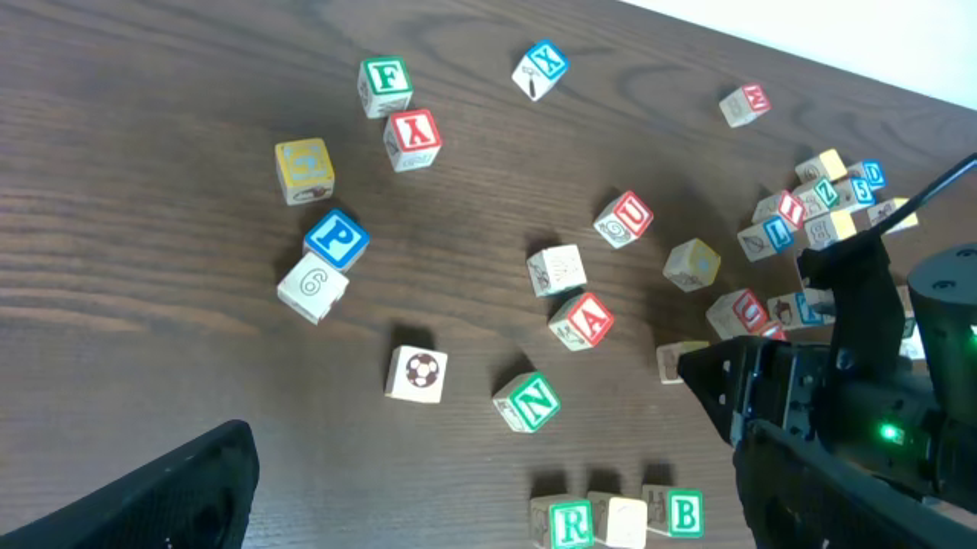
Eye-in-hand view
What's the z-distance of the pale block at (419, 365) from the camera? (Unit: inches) 12.0 inches.
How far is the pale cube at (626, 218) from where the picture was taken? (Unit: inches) 15.5 inches.
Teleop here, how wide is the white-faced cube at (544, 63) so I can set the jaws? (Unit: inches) 1.7 inches.
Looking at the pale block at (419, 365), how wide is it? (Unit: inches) 1.3 inches.
